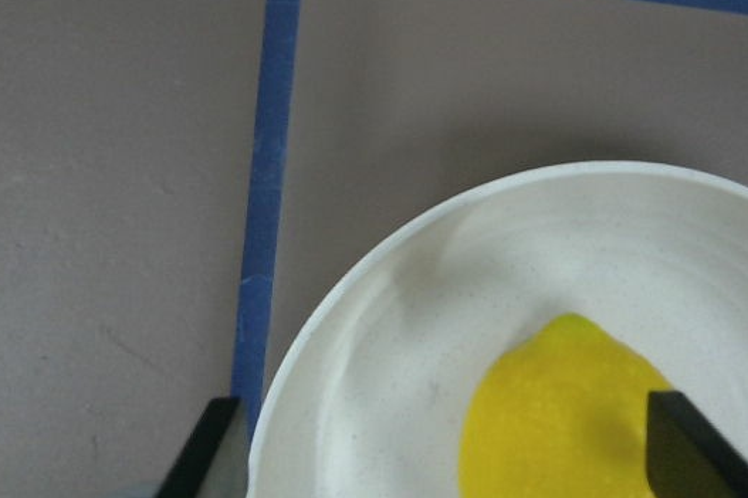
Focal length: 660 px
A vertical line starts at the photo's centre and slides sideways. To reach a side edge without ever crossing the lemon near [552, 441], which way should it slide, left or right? left
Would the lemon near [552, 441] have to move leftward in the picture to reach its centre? yes
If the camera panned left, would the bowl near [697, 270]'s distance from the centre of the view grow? yes
